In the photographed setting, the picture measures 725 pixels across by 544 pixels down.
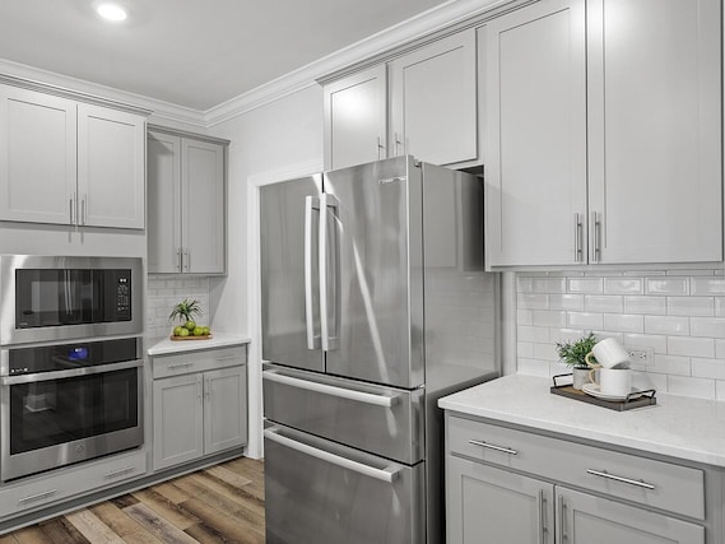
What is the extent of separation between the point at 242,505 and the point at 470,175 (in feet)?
7.76

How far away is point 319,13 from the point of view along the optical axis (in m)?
2.75

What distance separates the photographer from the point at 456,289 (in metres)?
2.23

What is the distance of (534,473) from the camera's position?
1816 millimetres

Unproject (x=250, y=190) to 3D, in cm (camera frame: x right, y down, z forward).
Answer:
(-87, -64, 401)

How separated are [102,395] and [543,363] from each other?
2579 millimetres

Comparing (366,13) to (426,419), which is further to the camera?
(366,13)

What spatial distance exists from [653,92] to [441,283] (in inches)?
40.4

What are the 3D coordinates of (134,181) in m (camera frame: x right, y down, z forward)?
(-1.50, -0.59, 3.37)

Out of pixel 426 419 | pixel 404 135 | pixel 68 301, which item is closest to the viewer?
pixel 426 419

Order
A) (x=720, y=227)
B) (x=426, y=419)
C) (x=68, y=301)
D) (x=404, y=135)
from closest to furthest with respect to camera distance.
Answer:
(x=720, y=227) < (x=426, y=419) < (x=404, y=135) < (x=68, y=301)

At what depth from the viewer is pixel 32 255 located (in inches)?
114

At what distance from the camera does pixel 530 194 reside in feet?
7.03

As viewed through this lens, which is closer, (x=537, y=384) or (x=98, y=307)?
(x=537, y=384)

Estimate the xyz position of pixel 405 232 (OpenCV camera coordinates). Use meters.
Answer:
(0.17, -0.15, 1.99)

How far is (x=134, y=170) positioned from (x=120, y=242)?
0.49 metres

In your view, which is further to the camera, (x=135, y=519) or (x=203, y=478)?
(x=203, y=478)

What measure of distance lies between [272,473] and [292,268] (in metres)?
1.04

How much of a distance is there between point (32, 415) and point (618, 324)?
121 inches

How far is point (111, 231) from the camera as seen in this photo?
129 inches

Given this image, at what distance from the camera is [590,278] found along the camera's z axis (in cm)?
232

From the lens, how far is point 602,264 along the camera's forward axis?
6.44 ft

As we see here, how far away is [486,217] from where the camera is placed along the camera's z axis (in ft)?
7.48
